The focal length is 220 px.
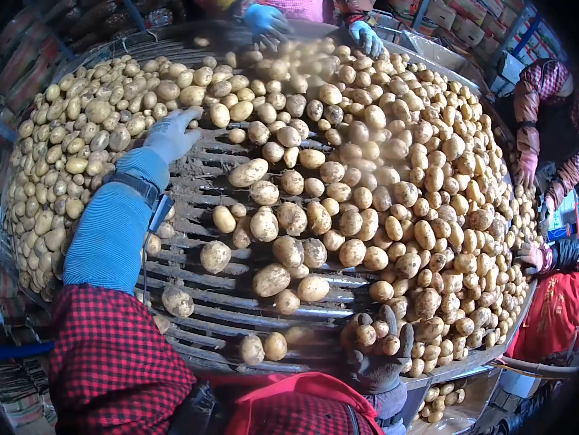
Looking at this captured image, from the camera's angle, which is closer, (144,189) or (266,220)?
(144,189)

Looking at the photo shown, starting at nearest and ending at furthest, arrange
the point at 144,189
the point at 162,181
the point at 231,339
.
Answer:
the point at 144,189 < the point at 162,181 < the point at 231,339

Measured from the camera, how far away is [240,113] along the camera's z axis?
424 millimetres

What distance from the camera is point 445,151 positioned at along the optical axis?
39.5cm

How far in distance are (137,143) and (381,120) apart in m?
0.529

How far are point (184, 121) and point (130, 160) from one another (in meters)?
0.136

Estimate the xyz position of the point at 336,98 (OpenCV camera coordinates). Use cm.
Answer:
(10.8, -26.1, 43.3)

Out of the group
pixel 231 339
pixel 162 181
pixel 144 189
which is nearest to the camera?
pixel 144 189

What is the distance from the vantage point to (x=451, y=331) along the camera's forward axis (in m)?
0.396

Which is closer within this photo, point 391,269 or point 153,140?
point 153,140

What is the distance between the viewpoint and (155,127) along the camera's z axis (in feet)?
1.089

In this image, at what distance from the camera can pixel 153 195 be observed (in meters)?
0.290

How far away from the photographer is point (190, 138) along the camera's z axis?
0.385 metres

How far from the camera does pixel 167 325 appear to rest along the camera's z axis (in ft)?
1.101

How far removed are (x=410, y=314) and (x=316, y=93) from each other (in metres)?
0.515

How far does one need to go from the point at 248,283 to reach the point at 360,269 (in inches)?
8.52

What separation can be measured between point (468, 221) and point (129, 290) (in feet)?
2.144

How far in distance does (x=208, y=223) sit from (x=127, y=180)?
0.180 meters

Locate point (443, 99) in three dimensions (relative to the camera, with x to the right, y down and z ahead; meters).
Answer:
(0.447, -0.335, 0.457)

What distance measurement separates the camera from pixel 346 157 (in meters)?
0.406

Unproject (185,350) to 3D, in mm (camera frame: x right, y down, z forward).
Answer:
(-197, 256, 339)

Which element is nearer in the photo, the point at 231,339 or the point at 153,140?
the point at 153,140

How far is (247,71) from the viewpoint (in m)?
0.505
